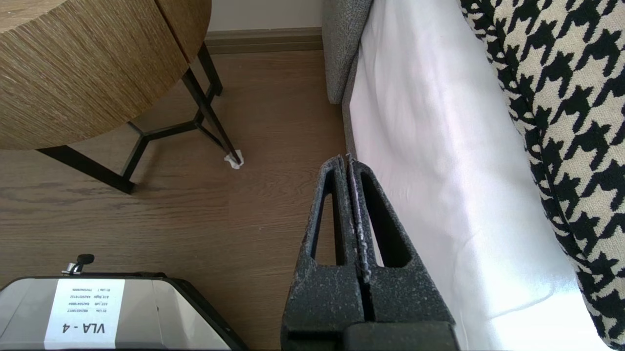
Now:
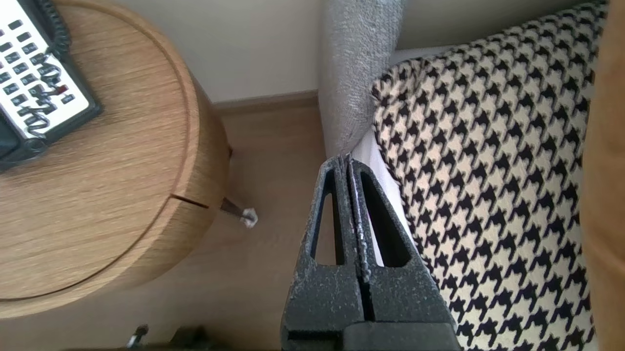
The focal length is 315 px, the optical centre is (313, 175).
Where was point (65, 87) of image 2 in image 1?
out of view
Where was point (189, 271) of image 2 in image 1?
[157, 214]
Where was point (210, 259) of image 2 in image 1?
[184, 202]
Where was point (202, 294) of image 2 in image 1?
[170, 242]
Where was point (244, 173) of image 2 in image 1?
[233, 113]
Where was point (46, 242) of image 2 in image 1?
out of view
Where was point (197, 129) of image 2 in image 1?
out of view
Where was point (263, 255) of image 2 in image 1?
[247, 201]
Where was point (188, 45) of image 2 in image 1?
out of view
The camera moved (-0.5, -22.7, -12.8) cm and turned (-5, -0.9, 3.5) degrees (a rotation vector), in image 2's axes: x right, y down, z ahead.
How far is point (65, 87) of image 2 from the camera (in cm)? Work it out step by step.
In image 1: out of view, so can't triangulate
Depth by eye ≈ 37.0 cm
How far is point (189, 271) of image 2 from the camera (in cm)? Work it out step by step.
In image 1: (157, 214)
Lens distortion: small
With the camera's turn undone = (157, 214) rotated by (5, 0.9, -3.5) degrees = (166, 195)
Parallax in y = 195 − 271 = -76 px
Pixels from centre = 195 − 175 = 20 px
Depth = (focal length × move down − pixels from centre × move ahead) ÷ parallax = (315 × (-22.7) − 20 × (-12.8)) ÷ (-76) = (-7150.5 − (-256)) ÷ (-76) = -6894.5 ÷ (-76) = 90.7 cm
